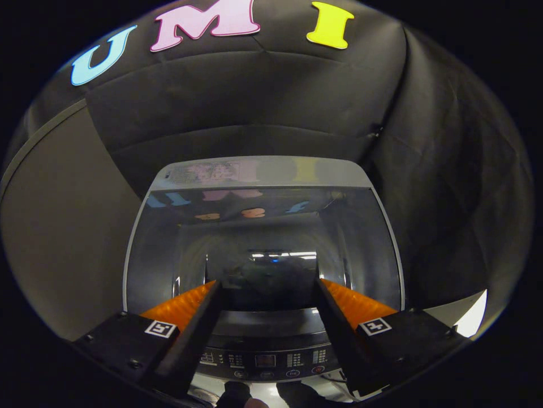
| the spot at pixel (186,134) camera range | 483 millimetres |
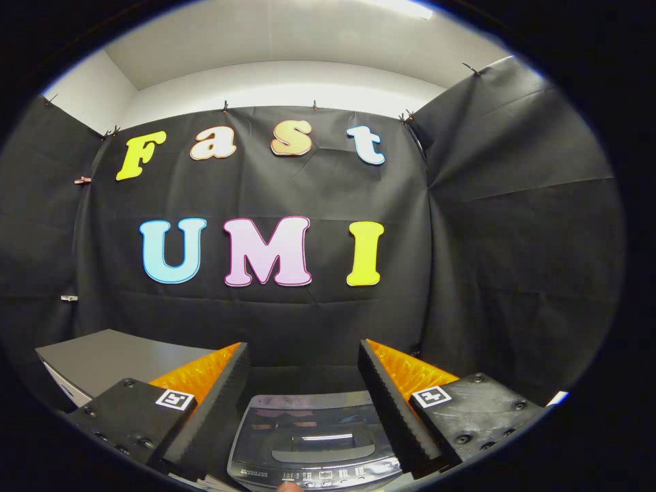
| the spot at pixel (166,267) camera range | 658 millimetres |
